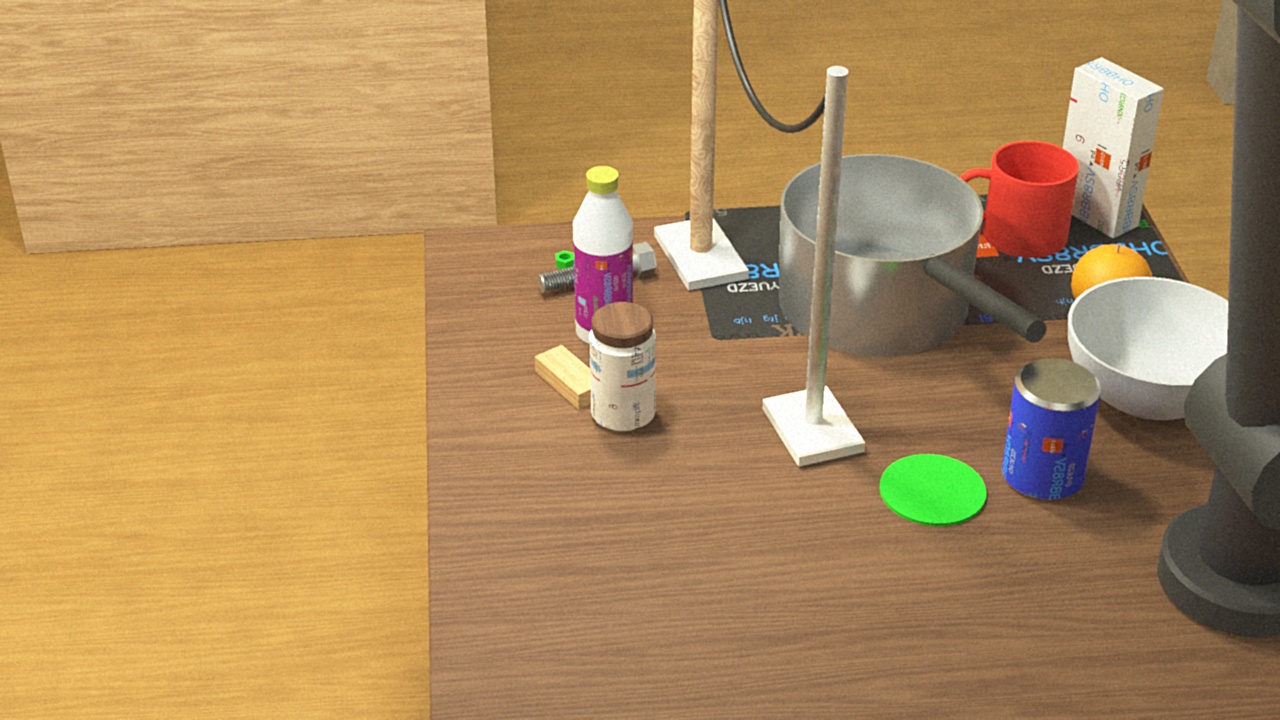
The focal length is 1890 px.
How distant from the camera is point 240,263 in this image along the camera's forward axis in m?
3.16

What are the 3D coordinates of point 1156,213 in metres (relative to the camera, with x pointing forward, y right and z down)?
(3.283, 0.895, -0.254)

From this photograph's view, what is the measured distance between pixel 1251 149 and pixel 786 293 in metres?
0.65

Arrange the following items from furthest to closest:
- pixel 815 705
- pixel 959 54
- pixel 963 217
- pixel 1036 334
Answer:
pixel 959 54, pixel 963 217, pixel 1036 334, pixel 815 705

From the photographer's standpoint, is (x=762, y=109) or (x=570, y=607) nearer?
(x=570, y=607)

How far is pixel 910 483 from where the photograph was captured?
171.4 centimetres

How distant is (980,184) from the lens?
132.26 inches

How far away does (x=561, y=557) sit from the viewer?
5.387 feet

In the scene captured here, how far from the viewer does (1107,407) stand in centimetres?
180.9

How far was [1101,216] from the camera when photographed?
204.5 centimetres

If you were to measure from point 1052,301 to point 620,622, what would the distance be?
64.0 centimetres

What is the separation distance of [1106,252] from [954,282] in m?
0.21

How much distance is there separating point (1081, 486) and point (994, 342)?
0.23m

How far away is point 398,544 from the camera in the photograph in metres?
2.61

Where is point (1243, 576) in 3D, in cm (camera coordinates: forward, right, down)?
(156.0, 49.7, 17.8)

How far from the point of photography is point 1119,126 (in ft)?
6.48

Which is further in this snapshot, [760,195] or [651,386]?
[760,195]
